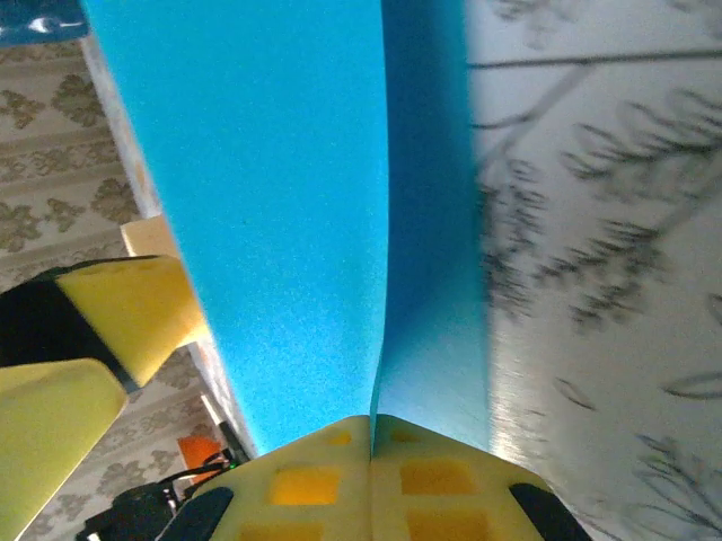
Q: Tell me how far into the scene point (239, 218) sits, measured from the camera. (in millimetres)
A: 108
Q: depth of point (26, 312)
(in millimetres)
A: 179
Q: Camera-to-point (307, 188) range (millimetres)?
A: 88
Q: quick q: point (44, 478) under 230 mm from the cam? (yes/no)
A: Yes.
Q: So how far away from us is point (326, 104) in this picture (millimetres)?
A: 76
Q: Estimate the distance between the camera and point (561, 405). (in millimetres)
A: 64
